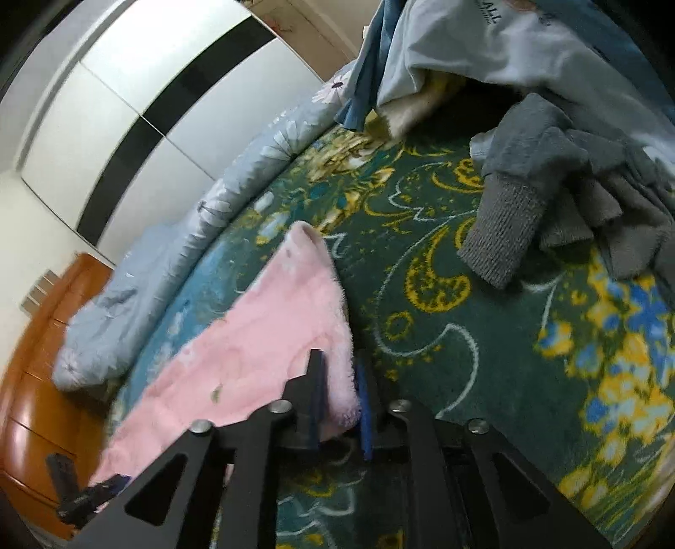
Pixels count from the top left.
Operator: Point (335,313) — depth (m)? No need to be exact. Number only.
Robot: 0.15
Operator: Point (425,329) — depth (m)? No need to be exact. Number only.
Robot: 0.13
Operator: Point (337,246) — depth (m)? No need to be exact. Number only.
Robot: 0.23
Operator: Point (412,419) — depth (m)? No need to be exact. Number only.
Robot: 0.07
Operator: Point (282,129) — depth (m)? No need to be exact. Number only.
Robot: 0.50
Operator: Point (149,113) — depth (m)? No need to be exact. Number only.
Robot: 1.09
